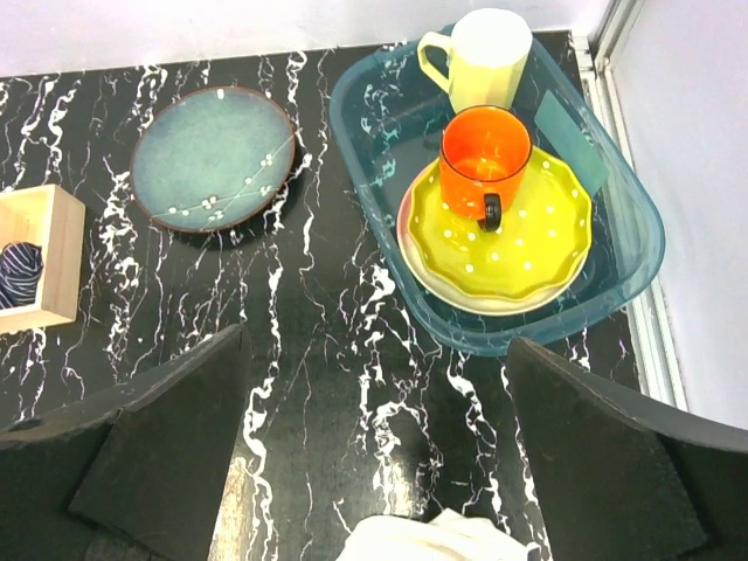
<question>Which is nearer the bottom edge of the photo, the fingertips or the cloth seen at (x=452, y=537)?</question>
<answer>the cloth seen at (x=452, y=537)</answer>
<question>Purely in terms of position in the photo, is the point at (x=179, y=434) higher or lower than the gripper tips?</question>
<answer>lower</answer>
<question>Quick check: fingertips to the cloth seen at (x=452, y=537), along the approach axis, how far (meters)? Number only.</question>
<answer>0.01</answer>
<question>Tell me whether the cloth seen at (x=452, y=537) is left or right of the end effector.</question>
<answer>right</answer>
